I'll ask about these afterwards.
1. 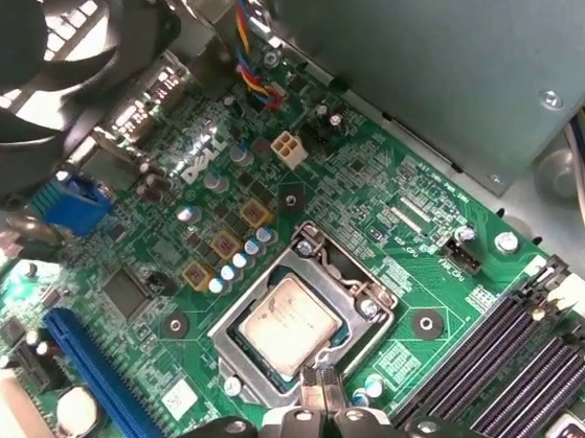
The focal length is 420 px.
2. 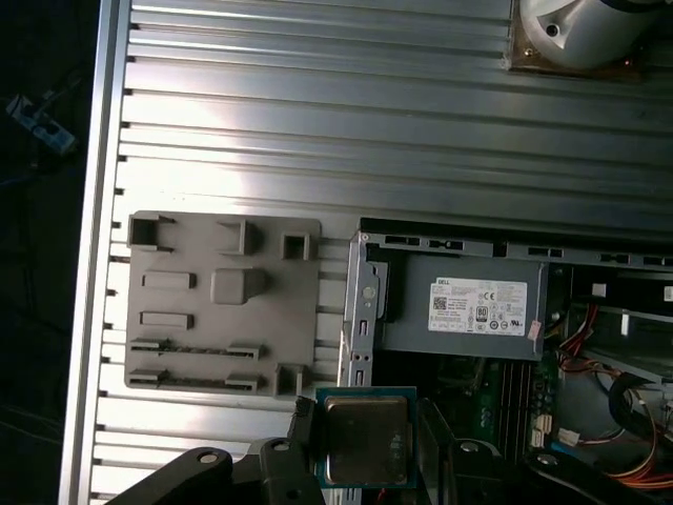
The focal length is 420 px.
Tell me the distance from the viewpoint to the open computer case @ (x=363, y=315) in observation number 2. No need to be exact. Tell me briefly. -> That's 315 mm.
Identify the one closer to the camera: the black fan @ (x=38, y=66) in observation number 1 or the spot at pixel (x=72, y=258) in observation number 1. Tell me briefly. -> I'd say the black fan @ (x=38, y=66) in observation number 1.
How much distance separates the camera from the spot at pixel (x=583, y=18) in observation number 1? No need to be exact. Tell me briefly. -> Maybe 74 mm.
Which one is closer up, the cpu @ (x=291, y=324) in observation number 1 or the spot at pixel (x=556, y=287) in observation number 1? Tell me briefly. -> The nearer one is the spot at pixel (x=556, y=287) in observation number 1.
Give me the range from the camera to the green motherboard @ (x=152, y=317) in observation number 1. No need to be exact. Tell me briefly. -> That's 185 mm.
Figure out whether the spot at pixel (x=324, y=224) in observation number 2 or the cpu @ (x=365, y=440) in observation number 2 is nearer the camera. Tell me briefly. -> Should be the cpu @ (x=365, y=440) in observation number 2.
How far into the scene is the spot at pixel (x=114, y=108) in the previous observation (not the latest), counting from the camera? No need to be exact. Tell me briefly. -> It's about 152 mm away.
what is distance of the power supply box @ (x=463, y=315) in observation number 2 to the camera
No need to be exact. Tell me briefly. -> 330 mm, roughly.
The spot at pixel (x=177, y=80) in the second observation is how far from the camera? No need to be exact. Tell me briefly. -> I'd estimate 494 mm.
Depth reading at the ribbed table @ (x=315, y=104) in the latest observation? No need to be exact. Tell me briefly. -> 492 mm from the camera.
